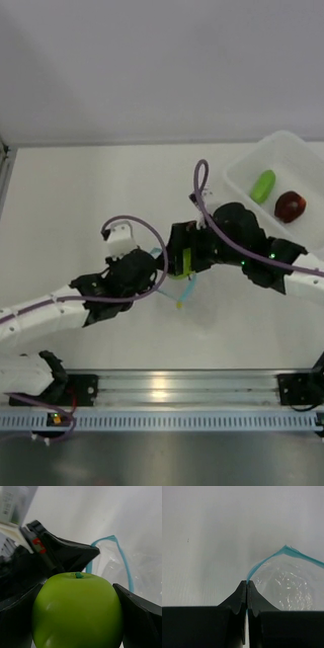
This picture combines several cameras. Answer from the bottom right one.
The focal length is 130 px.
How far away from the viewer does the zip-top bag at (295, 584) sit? Approximately 25.5 centimetres.
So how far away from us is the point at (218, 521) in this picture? Approximately 23.4 centimetres.
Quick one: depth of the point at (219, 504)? Approximately 23.6 centimetres.
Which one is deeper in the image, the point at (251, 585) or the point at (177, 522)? The point at (177, 522).
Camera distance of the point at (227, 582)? Approximately 23.3 centimetres.
